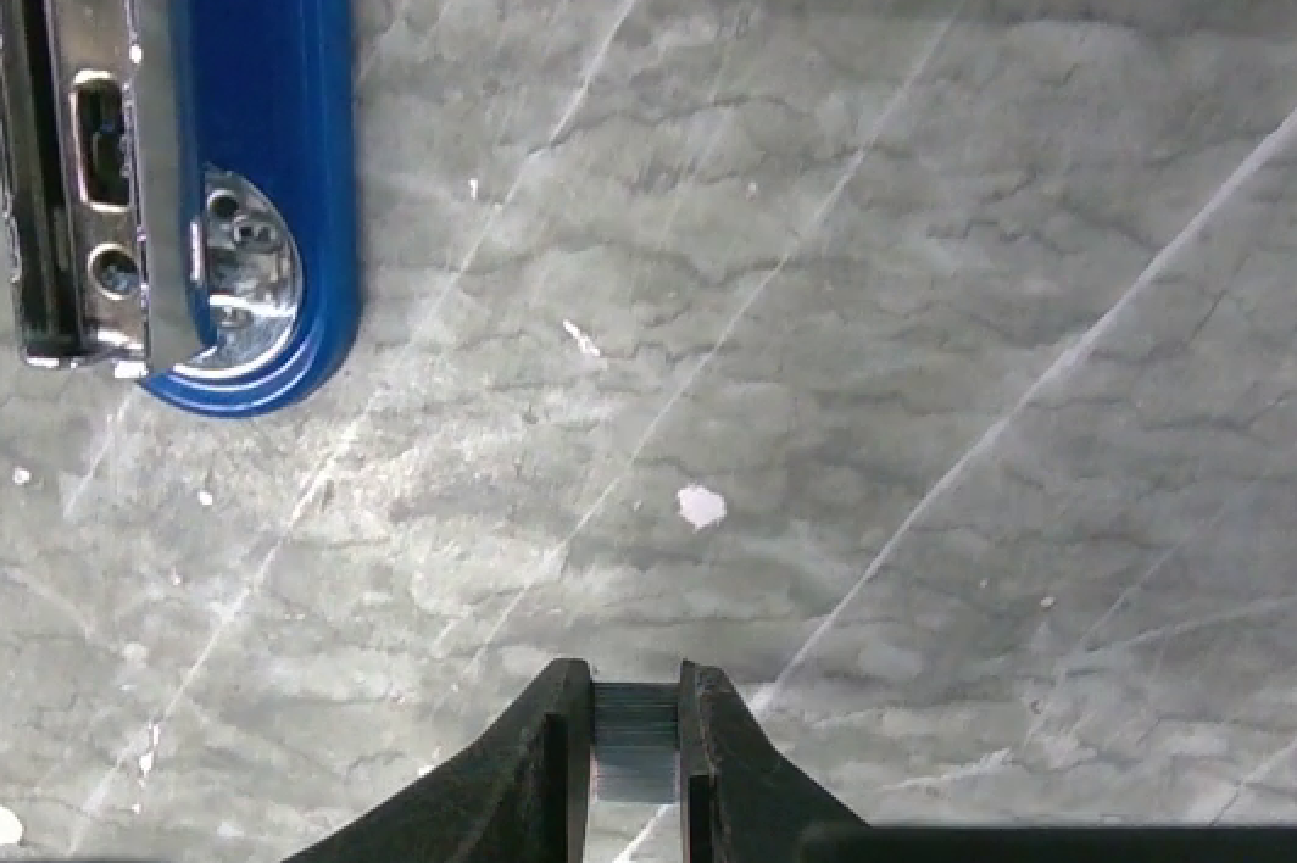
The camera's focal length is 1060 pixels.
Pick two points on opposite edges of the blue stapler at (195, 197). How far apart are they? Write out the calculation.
Actual size ~ 4.2 cm
Edges: (6, 197), (354, 197)
Size in pixels = 354 - 6 = 348 px
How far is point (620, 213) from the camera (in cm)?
14.2
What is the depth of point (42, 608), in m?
0.172
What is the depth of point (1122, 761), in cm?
17.4
